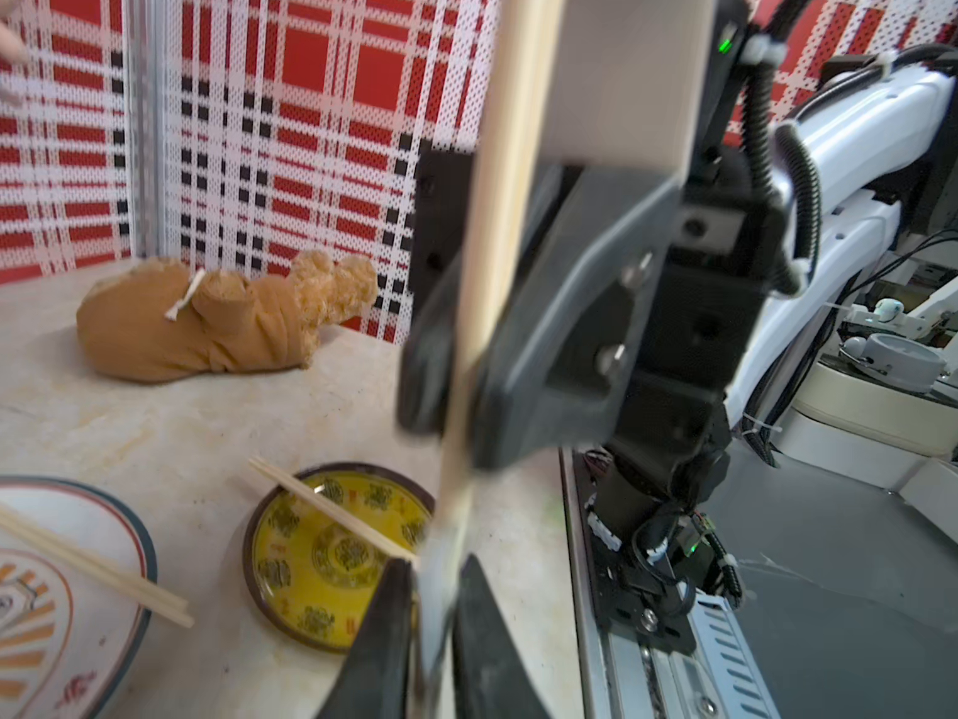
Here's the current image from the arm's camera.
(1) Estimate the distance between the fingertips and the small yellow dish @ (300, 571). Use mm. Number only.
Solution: 232
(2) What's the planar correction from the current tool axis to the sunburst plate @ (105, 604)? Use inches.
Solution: left 7.1, then down 5.6
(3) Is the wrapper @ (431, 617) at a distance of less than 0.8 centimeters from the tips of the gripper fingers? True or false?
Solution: False.
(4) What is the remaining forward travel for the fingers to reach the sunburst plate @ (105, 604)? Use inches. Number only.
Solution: 3.4
